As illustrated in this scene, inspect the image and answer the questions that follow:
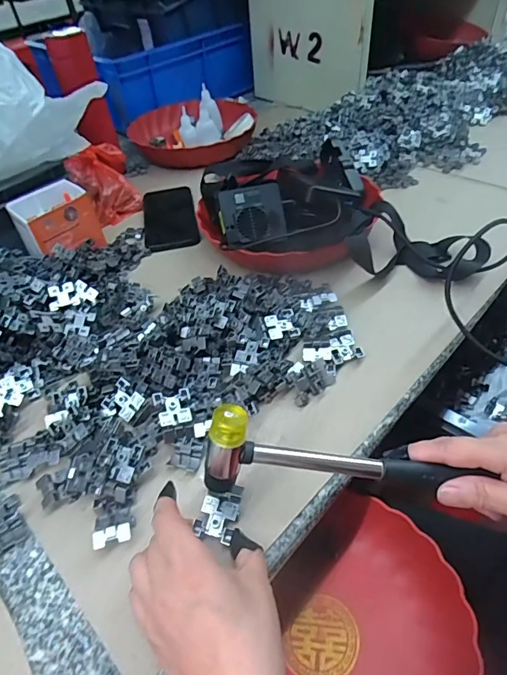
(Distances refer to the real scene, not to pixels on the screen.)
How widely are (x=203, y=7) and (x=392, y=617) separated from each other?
3.669ft

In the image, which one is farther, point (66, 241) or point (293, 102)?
point (293, 102)

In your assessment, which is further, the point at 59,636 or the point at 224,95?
the point at 224,95

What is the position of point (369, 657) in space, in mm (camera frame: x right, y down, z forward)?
(103, 281, 382)

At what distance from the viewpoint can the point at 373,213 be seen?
544 millimetres

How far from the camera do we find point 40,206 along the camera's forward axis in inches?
22.22

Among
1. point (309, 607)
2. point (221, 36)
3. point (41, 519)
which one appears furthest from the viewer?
point (221, 36)

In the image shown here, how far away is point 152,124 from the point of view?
920 mm

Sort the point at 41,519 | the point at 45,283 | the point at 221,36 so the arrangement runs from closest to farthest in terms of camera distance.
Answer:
the point at 41,519
the point at 45,283
the point at 221,36

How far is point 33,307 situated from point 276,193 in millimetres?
316

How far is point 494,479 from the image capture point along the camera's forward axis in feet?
0.928

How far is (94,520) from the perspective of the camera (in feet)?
1.132

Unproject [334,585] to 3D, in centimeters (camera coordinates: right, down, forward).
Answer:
(8.0, 24.5, 42.9)

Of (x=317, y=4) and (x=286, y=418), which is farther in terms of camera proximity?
(x=317, y=4)

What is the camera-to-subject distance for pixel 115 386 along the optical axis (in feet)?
1.344

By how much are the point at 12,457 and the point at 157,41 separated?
97.5cm

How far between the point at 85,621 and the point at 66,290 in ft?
1.095

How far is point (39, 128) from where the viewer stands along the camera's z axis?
0.520 m

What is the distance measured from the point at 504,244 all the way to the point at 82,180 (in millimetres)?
585

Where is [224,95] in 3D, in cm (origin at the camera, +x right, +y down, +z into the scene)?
(-7.1, -59.3, 106.3)

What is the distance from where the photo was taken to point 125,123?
0.940m

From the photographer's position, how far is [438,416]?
568 millimetres

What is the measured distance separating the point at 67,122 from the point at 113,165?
21.9 cm
